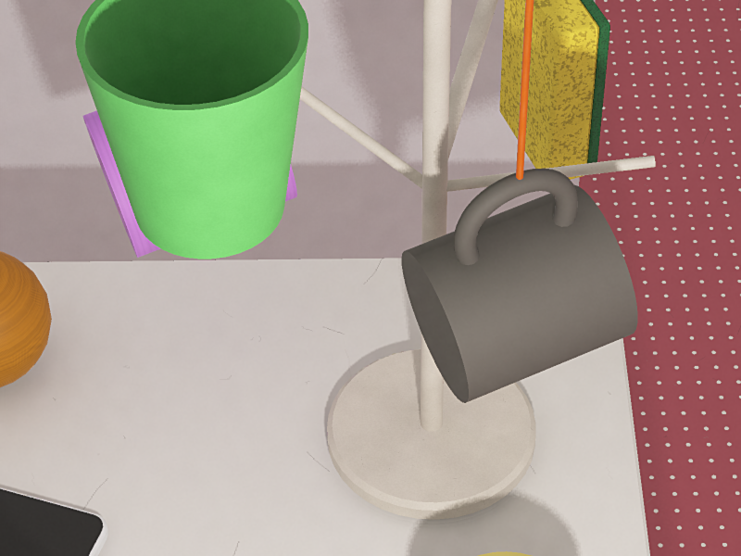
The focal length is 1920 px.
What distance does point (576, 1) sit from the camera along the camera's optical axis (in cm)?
103.2

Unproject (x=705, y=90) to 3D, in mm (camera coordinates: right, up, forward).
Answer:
(387, 217, 2217)

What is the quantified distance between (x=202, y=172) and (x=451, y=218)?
814mm

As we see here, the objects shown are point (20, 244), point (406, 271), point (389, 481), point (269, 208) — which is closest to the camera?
point (269, 208)

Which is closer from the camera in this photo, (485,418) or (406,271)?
(406,271)

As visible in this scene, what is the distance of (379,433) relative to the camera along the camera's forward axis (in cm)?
106.1

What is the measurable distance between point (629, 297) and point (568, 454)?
9.45 inches

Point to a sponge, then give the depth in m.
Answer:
(557, 79), 1.033 m

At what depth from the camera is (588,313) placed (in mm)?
841

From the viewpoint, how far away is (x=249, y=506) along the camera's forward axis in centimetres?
104.5

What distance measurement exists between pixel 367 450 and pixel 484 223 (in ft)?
0.77

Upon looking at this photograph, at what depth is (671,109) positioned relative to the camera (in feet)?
7.20

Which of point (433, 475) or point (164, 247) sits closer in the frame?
point (164, 247)

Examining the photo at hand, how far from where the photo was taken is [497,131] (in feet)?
4.71

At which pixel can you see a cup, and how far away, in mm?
[207, 149], 688 mm

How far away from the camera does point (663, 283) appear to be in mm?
2005

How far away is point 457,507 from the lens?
1.03 metres

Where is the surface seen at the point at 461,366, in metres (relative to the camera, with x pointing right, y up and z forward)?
(0.040, -0.039, 0.837)

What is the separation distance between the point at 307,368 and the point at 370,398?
0.174 feet
